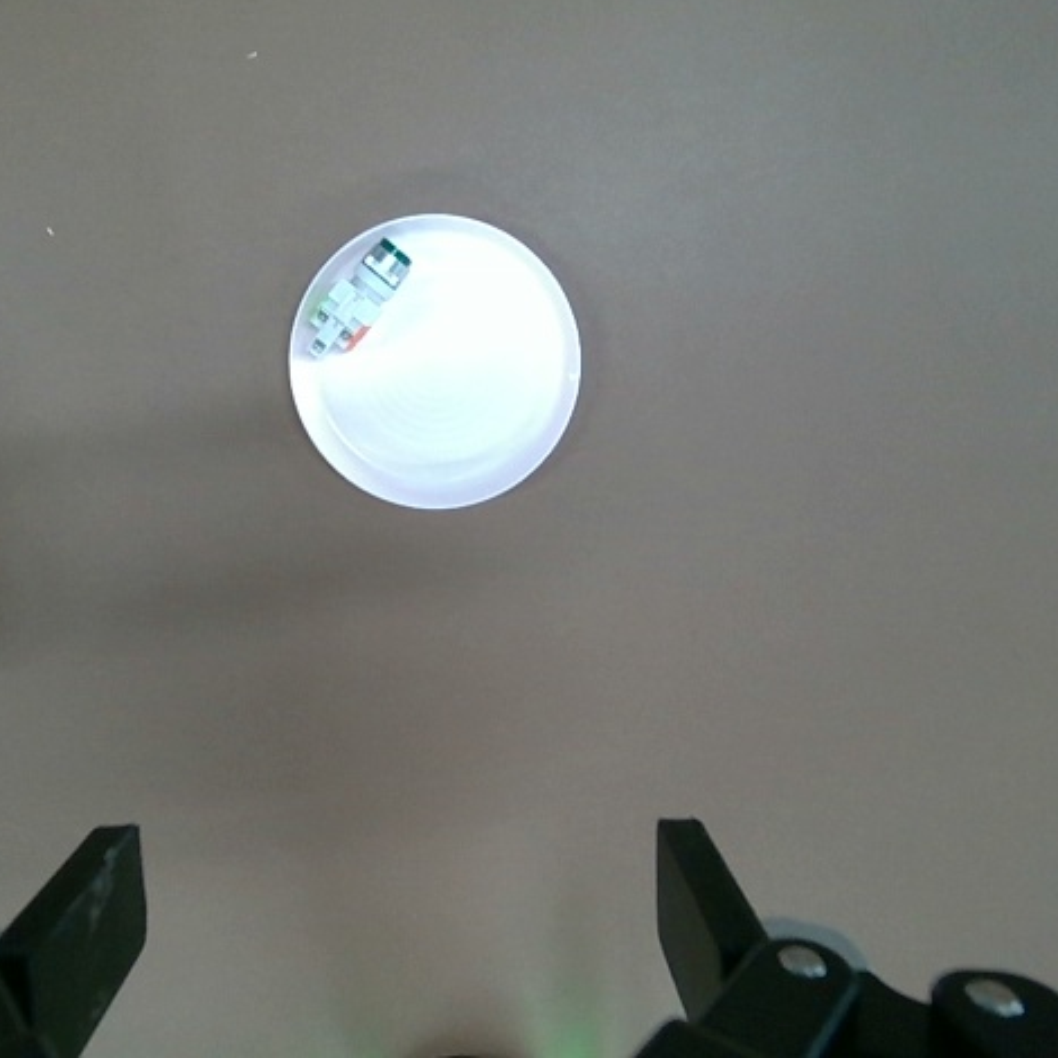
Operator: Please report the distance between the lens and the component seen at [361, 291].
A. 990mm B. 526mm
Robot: B
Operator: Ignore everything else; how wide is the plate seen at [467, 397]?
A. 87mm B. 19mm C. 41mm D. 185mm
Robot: D
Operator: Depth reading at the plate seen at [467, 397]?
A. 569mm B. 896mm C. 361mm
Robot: A
